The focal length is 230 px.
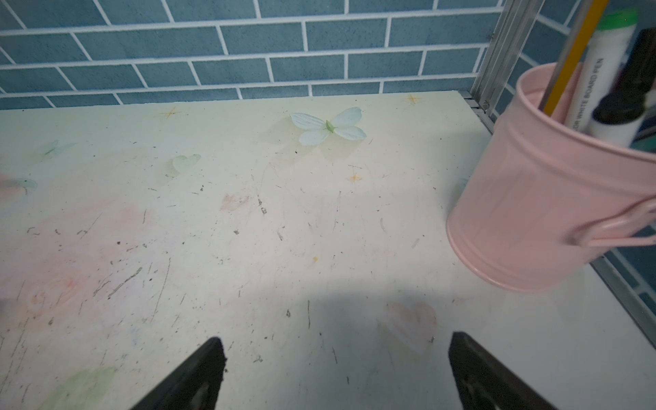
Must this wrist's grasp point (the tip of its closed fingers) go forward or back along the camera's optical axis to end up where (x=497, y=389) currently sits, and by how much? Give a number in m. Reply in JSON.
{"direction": "back", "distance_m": 0.028}

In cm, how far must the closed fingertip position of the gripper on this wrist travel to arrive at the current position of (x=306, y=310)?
8.1

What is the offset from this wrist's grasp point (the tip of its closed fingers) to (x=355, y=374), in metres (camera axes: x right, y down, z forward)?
(0.015, 0.046, 0.052)

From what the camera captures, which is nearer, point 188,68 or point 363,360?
point 363,360

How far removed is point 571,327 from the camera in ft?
0.52

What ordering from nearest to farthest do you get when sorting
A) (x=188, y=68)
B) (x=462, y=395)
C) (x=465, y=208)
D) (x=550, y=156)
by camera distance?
1. (x=462, y=395)
2. (x=550, y=156)
3. (x=465, y=208)
4. (x=188, y=68)

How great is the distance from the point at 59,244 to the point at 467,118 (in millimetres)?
492

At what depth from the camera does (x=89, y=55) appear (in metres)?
0.37

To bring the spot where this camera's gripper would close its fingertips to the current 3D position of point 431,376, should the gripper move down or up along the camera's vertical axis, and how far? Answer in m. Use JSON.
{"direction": "down", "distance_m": 0.046}

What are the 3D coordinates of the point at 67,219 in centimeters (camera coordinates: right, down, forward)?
(-27.3, 0.6, 23.8)

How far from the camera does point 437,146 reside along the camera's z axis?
0.29m

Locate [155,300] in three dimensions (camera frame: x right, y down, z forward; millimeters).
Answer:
(-138, 64, 181)

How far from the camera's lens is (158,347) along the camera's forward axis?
160 mm

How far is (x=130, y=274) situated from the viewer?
0.20m

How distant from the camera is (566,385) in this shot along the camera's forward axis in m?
0.14

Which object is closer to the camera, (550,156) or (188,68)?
(550,156)

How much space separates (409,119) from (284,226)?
23.8cm

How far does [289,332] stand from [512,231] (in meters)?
0.16

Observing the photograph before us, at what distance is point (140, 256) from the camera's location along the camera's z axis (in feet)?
0.68

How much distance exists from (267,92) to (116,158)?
9.57 inches

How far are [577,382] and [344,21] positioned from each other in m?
0.43

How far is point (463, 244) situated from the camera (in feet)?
0.62

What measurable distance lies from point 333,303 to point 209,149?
0.25m

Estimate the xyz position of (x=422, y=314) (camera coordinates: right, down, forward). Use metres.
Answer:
(0.067, 0.069, 0.168)

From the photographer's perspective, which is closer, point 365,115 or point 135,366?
point 135,366

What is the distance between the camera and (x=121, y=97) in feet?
1.37

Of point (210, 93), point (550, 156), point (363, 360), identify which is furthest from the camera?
point (210, 93)
